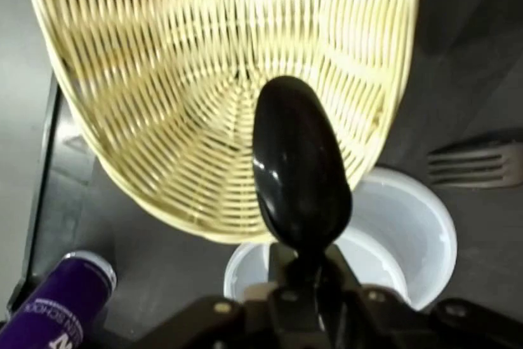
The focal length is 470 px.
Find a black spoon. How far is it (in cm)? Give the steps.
Position in the image: (299, 165)
Endpoints: (273, 79), (319, 252)
Apparent size = √((319 − 273)² + (252 − 79)²) = 179 px
Physical size ≈ 6.1 cm
Distance = focal length × physical size ÷ apparent size = 470 × 6.1 ÷ 179 = 16.0 cm
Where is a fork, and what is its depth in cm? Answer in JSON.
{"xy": [512, 164], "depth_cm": 25.0}
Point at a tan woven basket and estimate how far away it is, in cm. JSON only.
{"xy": [198, 123], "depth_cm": 27.8}
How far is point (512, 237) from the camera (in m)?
0.28
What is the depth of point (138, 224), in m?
0.34
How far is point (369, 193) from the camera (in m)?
0.28
